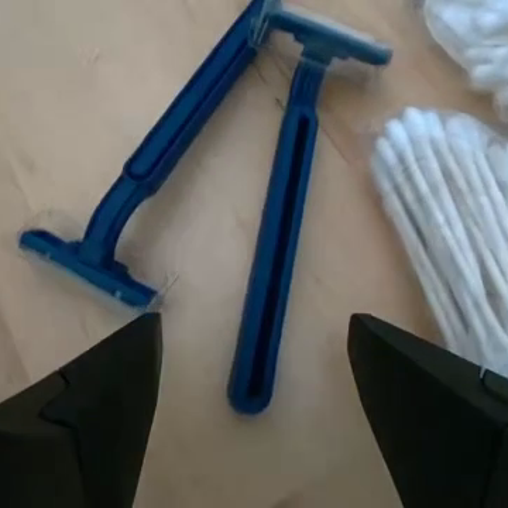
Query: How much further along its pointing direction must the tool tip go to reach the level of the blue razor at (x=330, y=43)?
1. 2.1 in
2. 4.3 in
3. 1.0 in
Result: 1
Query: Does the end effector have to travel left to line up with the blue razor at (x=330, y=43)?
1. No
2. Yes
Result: 1
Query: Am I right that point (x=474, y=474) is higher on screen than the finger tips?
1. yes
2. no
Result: 2
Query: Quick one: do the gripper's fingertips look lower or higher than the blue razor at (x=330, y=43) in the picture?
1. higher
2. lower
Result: 2
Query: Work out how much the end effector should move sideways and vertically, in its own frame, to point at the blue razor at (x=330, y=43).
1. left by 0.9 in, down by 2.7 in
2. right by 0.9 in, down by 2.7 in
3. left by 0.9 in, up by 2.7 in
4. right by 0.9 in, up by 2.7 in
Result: 4
